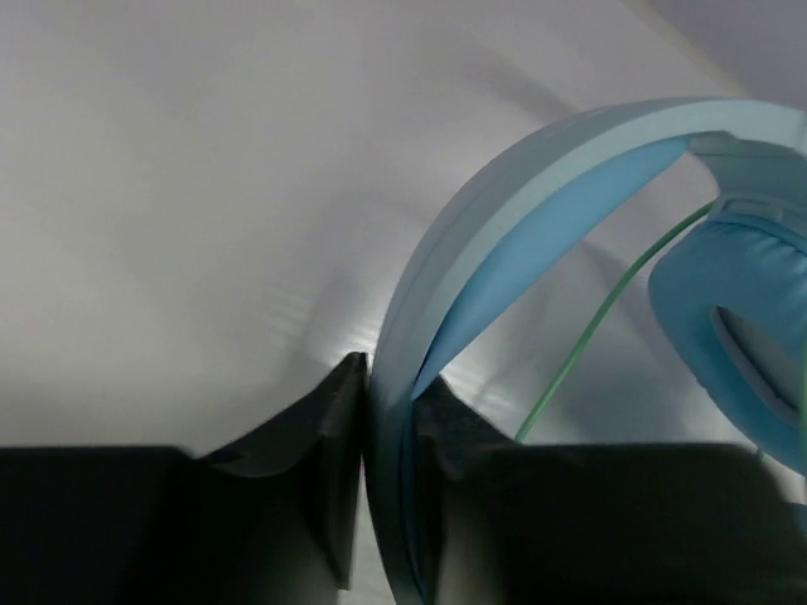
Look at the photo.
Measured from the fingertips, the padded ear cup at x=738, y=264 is 4.5 inches away.
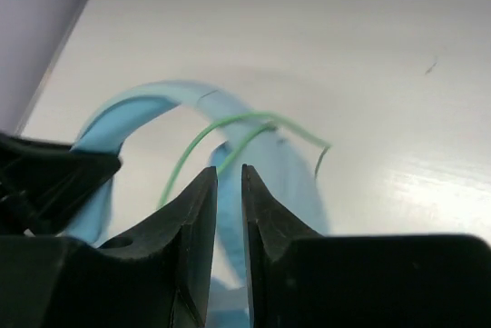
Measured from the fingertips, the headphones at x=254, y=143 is 2.5 inches away.
